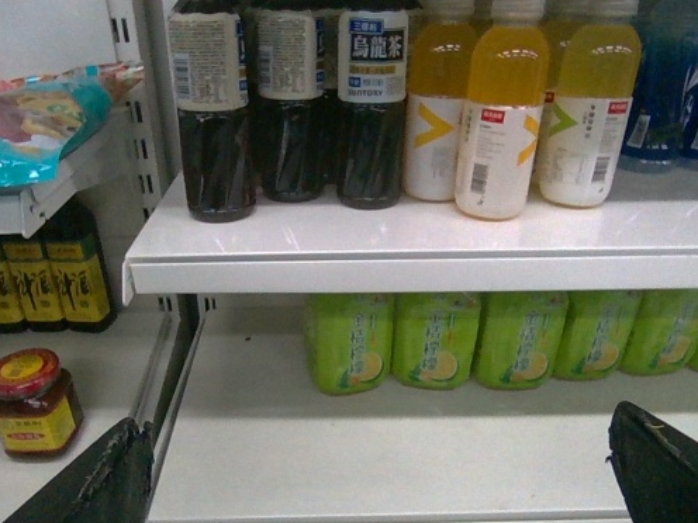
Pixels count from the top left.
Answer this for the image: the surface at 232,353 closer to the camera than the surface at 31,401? No.
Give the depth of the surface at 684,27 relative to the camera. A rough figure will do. 64 cm.
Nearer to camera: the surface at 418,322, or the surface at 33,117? The surface at 33,117.
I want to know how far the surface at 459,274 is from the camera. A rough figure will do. 49 cm.
